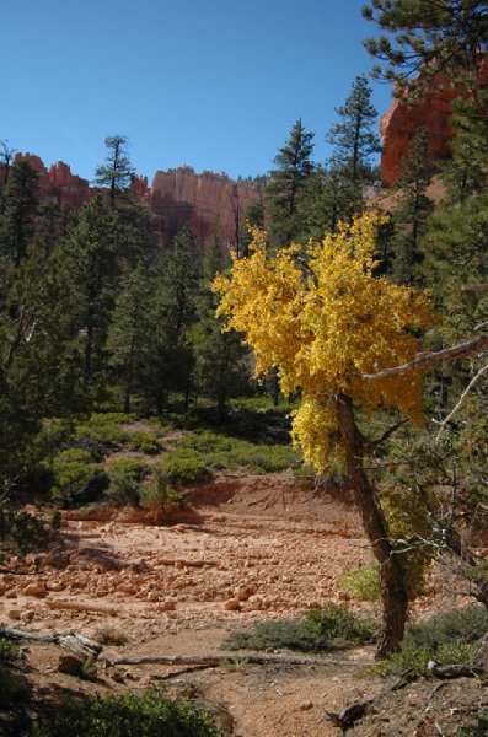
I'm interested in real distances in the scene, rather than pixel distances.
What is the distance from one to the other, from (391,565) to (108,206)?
40131 millimetres

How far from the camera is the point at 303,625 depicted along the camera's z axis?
10766mm

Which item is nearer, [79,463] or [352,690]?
[352,690]

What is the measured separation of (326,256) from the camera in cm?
835

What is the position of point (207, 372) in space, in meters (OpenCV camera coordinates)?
(-1.66, 0.19, 31.14)

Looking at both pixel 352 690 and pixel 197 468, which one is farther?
pixel 197 468

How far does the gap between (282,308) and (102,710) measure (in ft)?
15.6

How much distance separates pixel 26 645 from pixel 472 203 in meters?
10.3

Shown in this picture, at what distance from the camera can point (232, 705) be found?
748cm

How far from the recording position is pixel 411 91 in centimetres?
868

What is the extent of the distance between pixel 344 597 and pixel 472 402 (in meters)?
7.29

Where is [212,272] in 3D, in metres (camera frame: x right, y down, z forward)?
(-2.35, -7.09, 50.81)

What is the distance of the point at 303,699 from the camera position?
7152 mm

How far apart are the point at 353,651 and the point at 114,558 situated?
308 inches

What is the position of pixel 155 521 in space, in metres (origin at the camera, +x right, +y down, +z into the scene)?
(-2.75, 4.75, 21.44)

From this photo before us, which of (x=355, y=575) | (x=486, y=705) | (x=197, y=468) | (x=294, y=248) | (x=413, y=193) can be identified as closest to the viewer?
(x=486, y=705)

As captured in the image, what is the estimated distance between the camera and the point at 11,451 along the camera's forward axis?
27.0 ft

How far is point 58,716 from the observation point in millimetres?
6102

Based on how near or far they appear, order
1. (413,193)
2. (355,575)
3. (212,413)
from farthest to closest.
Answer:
1. (413,193)
2. (212,413)
3. (355,575)

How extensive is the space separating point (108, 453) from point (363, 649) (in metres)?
18.0

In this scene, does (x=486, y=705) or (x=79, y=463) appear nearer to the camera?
(x=486, y=705)

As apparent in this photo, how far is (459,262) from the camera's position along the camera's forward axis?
11633 mm

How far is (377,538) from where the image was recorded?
8.73 m
